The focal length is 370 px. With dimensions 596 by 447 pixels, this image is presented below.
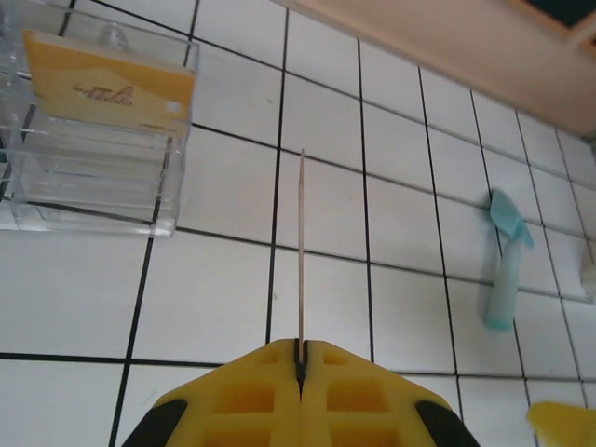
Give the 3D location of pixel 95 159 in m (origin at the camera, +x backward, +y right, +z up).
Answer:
(-0.279, -0.153, 0.050)

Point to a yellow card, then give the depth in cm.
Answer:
(107, 84), 21.8 cm

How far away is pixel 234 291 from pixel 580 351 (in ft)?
1.461

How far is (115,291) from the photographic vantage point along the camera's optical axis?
257mm

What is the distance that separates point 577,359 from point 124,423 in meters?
0.503

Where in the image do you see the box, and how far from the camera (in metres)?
[93,177], 0.275 metres

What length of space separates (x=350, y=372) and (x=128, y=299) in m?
0.227

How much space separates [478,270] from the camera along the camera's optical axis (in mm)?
423

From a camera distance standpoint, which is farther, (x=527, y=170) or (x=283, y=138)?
(x=527, y=170)

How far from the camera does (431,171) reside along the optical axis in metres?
0.446

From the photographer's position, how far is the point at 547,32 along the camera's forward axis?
1.640 ft

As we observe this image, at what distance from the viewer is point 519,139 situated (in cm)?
56.0

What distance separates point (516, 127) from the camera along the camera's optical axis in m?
0.569

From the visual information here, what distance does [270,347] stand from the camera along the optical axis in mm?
85

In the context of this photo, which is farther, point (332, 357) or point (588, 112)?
point (588, 112)

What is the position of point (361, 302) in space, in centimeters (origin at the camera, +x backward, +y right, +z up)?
(-34.1, 6.1, -7.1)

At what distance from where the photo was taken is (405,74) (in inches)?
19.28

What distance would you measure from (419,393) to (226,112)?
1.070 ft
